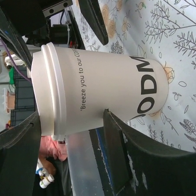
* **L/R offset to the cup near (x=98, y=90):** Right by 2 centimetres.
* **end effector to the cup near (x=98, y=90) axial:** 1 centimetre.
